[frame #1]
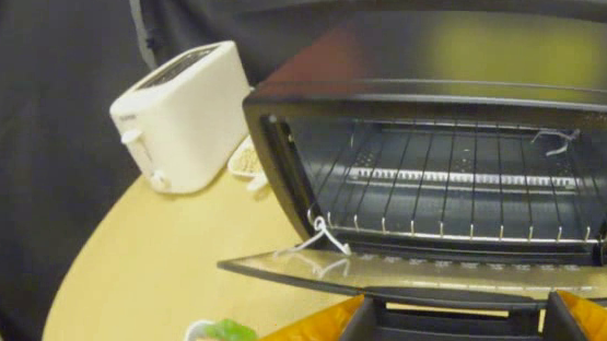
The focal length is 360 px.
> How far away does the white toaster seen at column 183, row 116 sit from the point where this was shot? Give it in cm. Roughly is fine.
around 44 centimeters
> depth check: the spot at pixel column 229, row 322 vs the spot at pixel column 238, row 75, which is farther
the spot at pixel column 238, row 75
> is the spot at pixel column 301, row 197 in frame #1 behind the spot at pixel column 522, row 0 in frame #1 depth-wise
no
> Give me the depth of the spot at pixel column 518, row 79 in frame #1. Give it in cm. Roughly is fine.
around 17 centimeters
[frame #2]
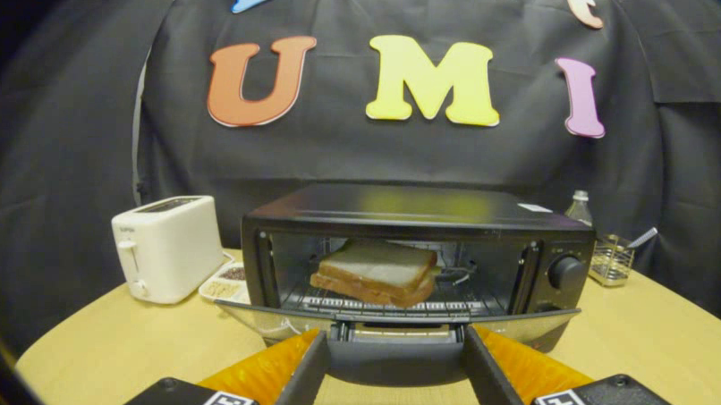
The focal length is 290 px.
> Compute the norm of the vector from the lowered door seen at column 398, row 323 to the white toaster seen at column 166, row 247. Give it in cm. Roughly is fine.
around 40 centimeters
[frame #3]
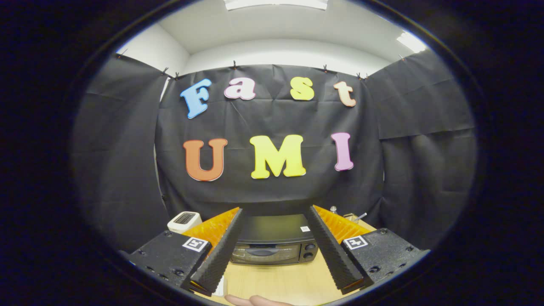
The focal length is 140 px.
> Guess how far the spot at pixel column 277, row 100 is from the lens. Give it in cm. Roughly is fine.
around 91 centimeters
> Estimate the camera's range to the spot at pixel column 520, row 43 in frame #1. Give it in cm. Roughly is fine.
around 22 centimeters
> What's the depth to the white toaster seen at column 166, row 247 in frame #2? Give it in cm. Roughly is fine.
around 37 centimeters
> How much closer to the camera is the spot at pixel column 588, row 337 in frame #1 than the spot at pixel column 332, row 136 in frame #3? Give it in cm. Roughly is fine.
82 centimeters
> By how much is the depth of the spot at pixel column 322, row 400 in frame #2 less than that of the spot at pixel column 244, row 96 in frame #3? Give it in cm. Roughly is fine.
68 centimeters
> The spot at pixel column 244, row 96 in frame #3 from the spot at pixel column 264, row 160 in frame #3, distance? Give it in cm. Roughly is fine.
around 55 centimeters
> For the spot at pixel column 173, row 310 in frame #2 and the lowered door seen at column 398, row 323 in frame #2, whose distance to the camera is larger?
the spot at pixel column 173, row 310 in frame #2
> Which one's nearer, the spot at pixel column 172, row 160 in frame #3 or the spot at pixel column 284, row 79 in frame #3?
the spot at pixel column 172, row 160 in frame #3
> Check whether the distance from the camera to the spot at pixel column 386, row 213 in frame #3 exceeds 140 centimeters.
no
